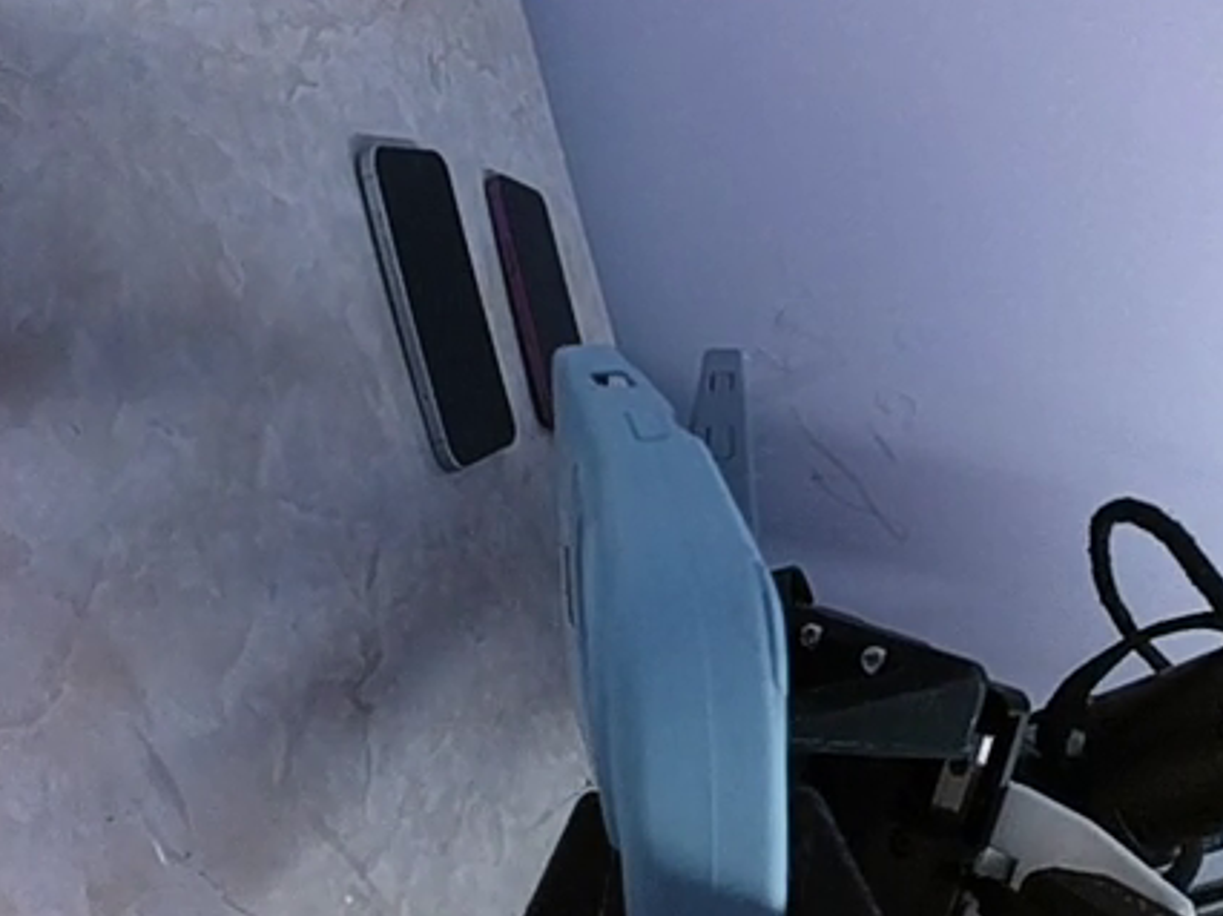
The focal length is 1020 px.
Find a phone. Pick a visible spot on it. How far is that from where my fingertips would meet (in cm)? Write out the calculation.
Where the fingertips would meet: pixel (696, 828), depth ≈ 9.4 cm
Phone: pixel (409, 193), depth ≈ 44.1 cm
Forward = object depth - fingertip depth = 44.1 - 9.4 = 34.7 cm
Right of the fingertips ≈ -12.4 cm
Down from the fingertips ≈ -11.0 cm
Distance = sqrt(forward^2 + right^2 + down^2) = sqrt(34.7^2 + (-12.4)^2 + (-11.0)^2) = 38.5 cm
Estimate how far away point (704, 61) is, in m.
0.75
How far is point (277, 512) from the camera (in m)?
0.31
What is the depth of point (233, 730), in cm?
25.9
